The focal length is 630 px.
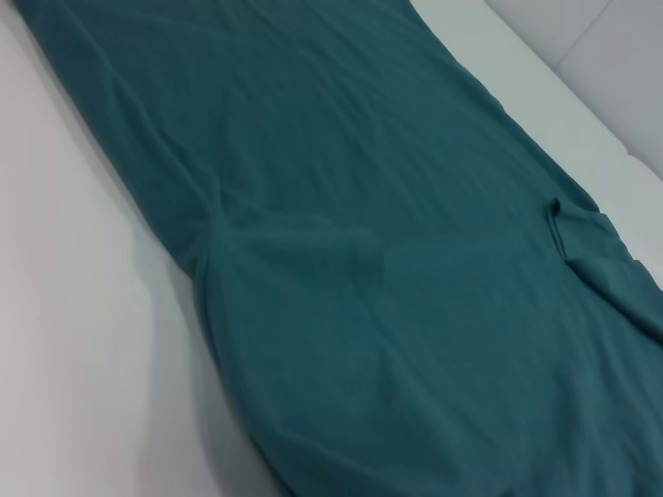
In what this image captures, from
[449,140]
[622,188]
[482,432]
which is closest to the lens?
[482,432]

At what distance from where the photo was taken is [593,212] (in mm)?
586

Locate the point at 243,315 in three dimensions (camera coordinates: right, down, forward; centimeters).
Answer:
(-3.5, 2.7, 27.4)

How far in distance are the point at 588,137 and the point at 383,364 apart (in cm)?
67.2

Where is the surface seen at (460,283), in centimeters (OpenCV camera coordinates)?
(8.7, 2.0, 40.4)

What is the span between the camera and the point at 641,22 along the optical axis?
3.028 feet

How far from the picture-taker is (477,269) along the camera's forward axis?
16.86 inches

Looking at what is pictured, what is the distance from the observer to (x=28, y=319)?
9.16 inches

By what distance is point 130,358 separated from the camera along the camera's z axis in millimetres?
244

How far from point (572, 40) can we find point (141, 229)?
0.911 meters

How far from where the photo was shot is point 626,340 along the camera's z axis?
18.78 inches

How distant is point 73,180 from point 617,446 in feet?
1.088

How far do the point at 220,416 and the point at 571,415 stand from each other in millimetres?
218

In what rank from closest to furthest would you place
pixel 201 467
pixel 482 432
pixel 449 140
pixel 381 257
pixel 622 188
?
pixel 201 467 < pixel 482 432 < pixel 381 257 < pixel 449 140 < pixel 622 188

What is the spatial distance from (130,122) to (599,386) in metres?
0.325

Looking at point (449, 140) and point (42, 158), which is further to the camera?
point (449, 140)

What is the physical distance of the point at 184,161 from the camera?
1.087ft

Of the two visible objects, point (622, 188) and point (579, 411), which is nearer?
point (579, 411)

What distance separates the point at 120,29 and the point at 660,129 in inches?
31.19

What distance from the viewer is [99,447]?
0.215 meters

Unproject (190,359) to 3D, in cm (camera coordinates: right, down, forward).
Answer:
(-5.5, 4.4, 25.9)

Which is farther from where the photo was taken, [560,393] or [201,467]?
[560,393]

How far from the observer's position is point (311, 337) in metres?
0.292
